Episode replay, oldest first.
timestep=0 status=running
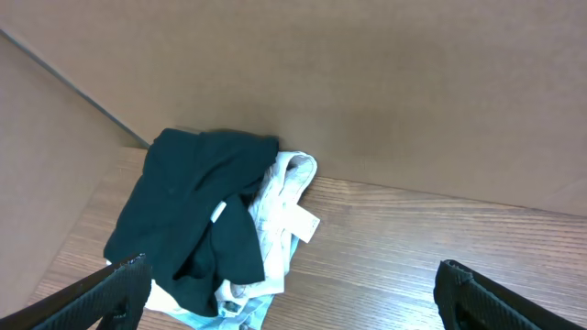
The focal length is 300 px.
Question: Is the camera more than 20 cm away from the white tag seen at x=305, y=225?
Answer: yep

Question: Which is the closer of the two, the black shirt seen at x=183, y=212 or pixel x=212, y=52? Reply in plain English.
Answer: Pixel x=212, y=52 is nearer.

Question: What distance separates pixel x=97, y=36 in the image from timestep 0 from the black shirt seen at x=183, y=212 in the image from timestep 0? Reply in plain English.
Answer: Roughly 21.6 cm.

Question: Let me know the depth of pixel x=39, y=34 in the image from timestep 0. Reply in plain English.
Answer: Maybe 34.1 cm.

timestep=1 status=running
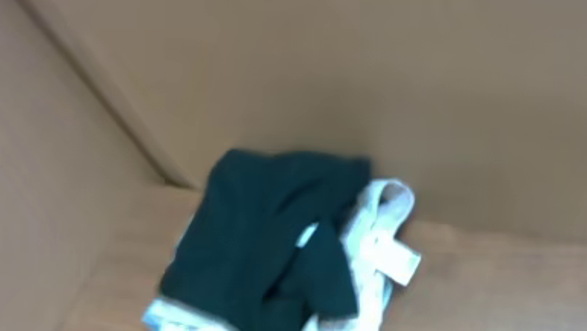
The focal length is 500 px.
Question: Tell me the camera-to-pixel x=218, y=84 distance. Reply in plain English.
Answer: Maybe 56.6 cm.

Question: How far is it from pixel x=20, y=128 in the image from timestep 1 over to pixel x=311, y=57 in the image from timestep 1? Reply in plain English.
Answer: Around 36.4 cm.

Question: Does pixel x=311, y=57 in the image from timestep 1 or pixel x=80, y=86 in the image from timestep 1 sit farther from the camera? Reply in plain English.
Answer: Probably pixel x=80, y=86 in the image from timestep 1.

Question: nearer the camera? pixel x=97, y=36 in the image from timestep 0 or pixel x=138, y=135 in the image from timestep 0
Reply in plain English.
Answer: Should be pixel x=97, y=36 in the image from timestep 0.

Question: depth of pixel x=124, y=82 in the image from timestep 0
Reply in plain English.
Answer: That's 39.2 cm.

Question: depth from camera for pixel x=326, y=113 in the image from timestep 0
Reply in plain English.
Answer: About 34.5 cm from the camera.

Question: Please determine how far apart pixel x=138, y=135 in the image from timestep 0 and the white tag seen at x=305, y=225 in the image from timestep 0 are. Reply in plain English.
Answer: I'd say 37.7 cm.

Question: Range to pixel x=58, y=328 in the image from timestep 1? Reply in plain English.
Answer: The depth is 68.9 cm.

